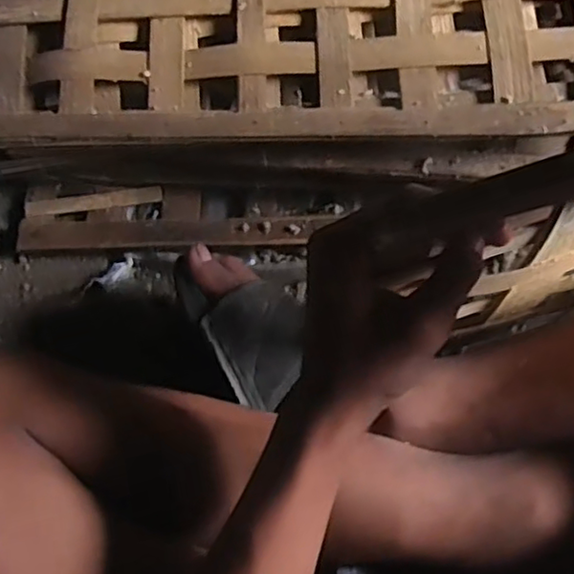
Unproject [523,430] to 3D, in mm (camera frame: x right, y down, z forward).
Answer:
(162, 98, 443)

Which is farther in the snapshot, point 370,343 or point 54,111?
point 54,111

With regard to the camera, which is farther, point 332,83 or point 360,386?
point 332,83

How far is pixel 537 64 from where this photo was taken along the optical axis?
1.761ft

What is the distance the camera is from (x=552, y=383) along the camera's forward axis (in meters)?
0.44

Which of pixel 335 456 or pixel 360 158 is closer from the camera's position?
pixel 335 456

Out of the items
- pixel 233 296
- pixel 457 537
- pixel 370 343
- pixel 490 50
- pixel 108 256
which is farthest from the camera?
pixel 108 256

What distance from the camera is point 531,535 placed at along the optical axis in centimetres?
41.4

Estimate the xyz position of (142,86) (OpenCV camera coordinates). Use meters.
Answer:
(-0.125, -0.173, 0.558)

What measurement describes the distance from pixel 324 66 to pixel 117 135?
18.3 cm

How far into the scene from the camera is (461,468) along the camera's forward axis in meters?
0.44

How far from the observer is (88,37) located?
1.845 ft

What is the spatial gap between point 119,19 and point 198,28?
70mm

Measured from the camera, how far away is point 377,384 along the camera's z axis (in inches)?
12.26

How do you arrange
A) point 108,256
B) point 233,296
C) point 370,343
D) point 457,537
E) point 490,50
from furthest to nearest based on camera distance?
point 108,256
point 490,50
point 233,296
point 457,537
point 370,343

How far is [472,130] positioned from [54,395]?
0.37 metres

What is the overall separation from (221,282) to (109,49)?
23.6cm

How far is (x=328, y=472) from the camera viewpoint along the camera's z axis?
0.33 metres

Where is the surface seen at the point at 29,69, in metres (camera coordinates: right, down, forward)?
(-0.224, -0.190, 0.565)

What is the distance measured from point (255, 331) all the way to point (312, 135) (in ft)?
0.55

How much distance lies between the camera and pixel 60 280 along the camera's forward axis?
1.993ft

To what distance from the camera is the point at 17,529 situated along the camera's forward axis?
35.2 cm

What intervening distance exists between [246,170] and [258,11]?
0.14 meters
